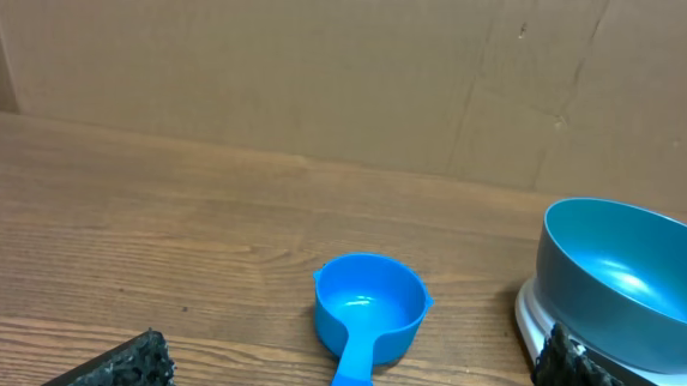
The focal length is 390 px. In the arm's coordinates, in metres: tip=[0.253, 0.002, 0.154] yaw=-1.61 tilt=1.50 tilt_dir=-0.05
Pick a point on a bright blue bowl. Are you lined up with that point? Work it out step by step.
Bright blue bowl: at (639, 284)
Where the gripper would land if lowered straight down: below the image
Error right in the image ≈ 0.285 m
Error up in the image ≈ 0.220 m
Image right, in the arm's axes = (cos(yaw), sin(yaw)) = (cos(-1.61), sin(-1.61)) = (-0.039, -0.999)
Image up, in the arm's axes = (-sin(yaw), cos(yaw)) = (0.999, -0.039)
Move = error right × image right + error up × image up = 0.285 × (-0.039, -0.999) + 0.220 × (0.999, -0.039) = (0.209, -0.293) m
New position = tip + move = (0.253, 0.002) + (0.209, -0.293) = (0.462, -0.291) m
Distance to move = √(0.209² + (-0.293)²) = 0.360 m
Lined up (within 0.02 m)? 0.360 ≥ 0.02, so no
